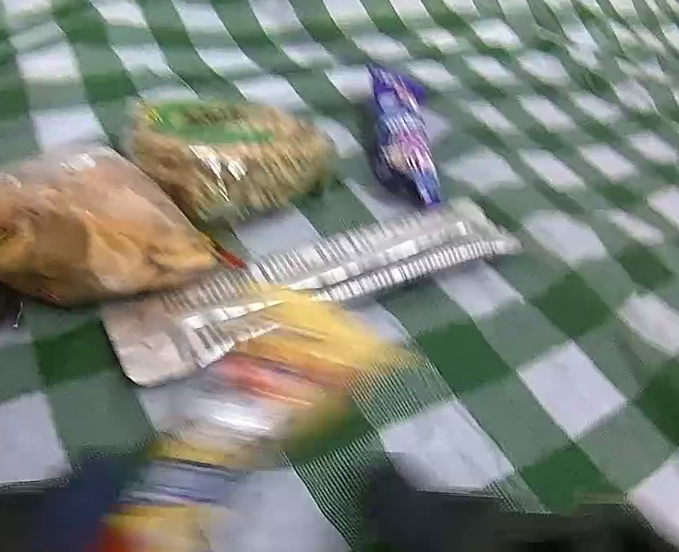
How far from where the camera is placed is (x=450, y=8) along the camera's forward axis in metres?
0.49

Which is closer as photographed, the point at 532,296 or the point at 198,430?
the point at 198,430

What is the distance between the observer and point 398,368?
0.19 m

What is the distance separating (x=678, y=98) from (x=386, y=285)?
411 millimetres

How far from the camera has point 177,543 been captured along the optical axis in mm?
130

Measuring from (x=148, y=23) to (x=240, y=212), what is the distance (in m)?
0.22

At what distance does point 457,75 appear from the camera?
39.5cm

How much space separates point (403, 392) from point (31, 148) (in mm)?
206

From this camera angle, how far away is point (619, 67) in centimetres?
47.7

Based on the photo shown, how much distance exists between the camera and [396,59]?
15.85 inches

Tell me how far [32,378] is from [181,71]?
232 millimetres

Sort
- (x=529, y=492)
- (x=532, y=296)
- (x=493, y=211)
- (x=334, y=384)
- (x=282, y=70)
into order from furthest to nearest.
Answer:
(x=282, y=70) > (x=493, y=211) > (x=532, y=296) > (x=334, y=384) > (x=529, y=492)

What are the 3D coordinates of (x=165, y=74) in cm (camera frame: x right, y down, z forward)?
(-9.8, -12.0, 32.9)

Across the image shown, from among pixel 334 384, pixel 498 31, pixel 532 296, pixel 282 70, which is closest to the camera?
pixel 334 384

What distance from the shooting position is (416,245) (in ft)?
0.75

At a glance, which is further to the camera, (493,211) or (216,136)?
(493,211)

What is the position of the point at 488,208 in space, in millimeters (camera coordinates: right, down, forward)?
(67, -31, 262)

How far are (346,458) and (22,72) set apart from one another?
0.28 meters

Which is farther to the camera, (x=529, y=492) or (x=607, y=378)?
(x=607, y=378)

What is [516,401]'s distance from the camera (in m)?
0.18

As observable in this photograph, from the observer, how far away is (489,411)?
0.583ft

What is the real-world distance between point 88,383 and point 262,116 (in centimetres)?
14.0

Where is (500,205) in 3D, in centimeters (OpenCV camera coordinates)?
(7.4, -3.2, 26.6)
